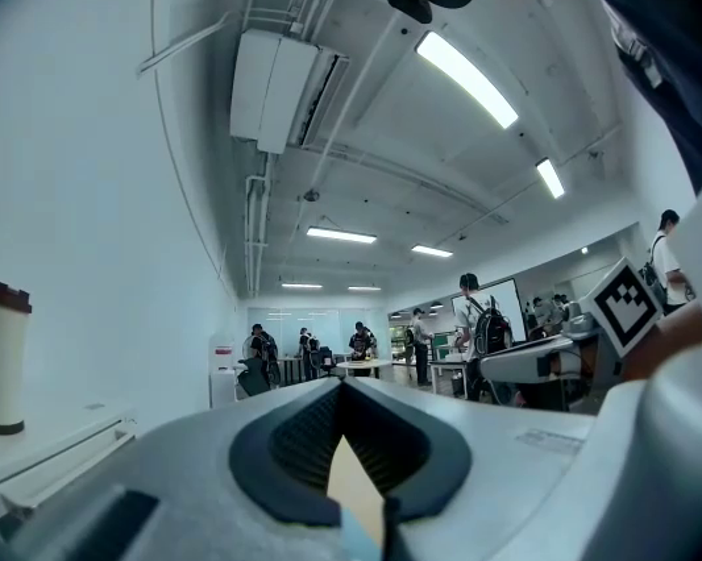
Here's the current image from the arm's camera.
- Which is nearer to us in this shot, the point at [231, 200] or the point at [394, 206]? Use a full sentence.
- Depth-wise, of the point at [231, 200] and the point at [394, 206], the nearer is the point at [231, 200].
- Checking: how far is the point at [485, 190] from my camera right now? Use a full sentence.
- The camera is separated from the point at [485, 190] by 10.0 ft.
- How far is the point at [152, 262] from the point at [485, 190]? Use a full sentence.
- From the point at [152, 262] to the point at [485, 190] it is 14.5 ft.
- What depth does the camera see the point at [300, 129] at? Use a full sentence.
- Seen from the camera, the point at [300, 129] lies at a depth of 5.1 ft.
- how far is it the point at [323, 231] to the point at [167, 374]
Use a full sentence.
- The actual distance between the point at [323, 231] and the point at [167, 374] is close to 8.8 ft.
